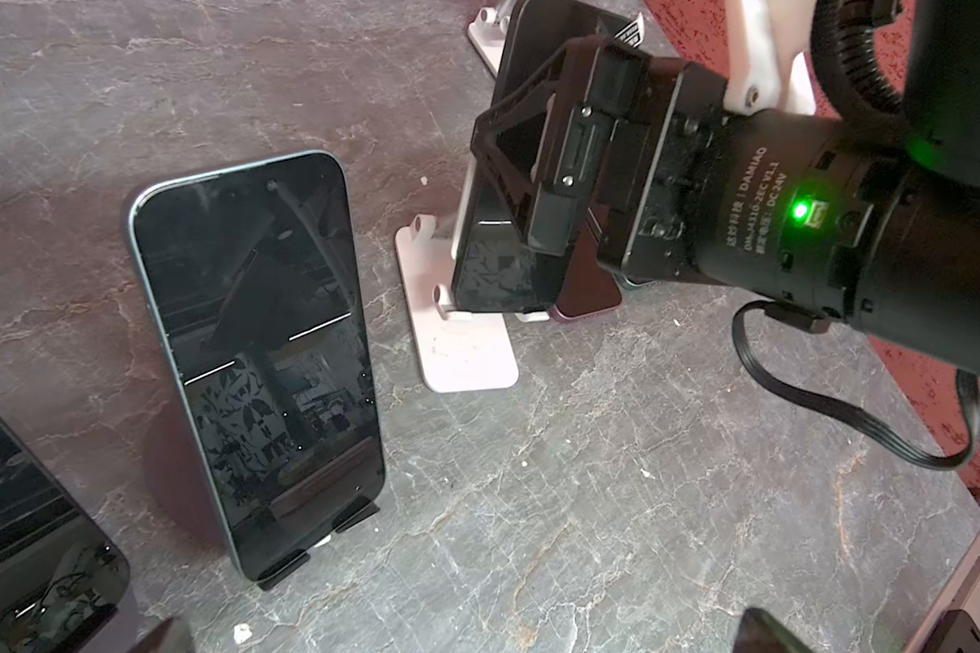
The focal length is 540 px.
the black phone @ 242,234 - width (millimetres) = 69
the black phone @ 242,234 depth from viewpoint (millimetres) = 167
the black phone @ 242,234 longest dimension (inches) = 6
